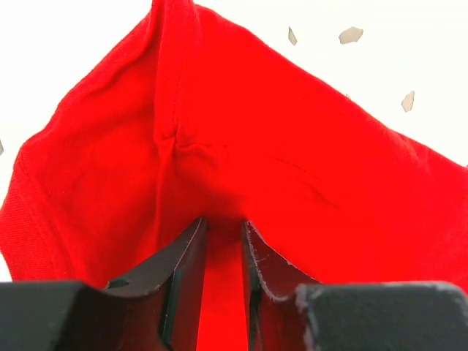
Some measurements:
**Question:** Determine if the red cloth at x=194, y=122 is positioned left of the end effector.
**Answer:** yes

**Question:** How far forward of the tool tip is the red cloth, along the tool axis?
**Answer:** 2.2 centimetres

